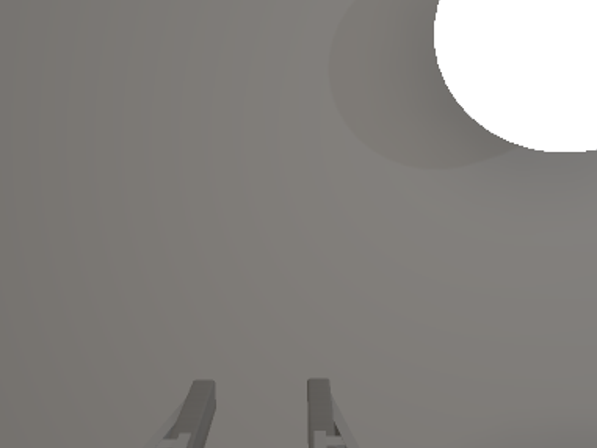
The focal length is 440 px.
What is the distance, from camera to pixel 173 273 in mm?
222

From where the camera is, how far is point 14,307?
0.236 meters

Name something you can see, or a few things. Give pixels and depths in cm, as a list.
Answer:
- bowl (566, 33): 18.6 cm

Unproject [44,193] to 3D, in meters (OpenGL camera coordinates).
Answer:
(-0.134, 0.017, -0.233)

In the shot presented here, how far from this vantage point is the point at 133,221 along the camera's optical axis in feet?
0.739

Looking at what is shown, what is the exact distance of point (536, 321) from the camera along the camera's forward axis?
0.644ft

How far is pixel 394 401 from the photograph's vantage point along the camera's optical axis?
0.207 m

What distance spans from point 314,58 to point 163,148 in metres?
0.089

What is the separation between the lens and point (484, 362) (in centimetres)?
20.0

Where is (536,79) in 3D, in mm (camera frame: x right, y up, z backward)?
(108, 66, -189)

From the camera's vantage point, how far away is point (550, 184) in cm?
19.3

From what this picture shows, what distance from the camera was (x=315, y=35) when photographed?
0.208 m
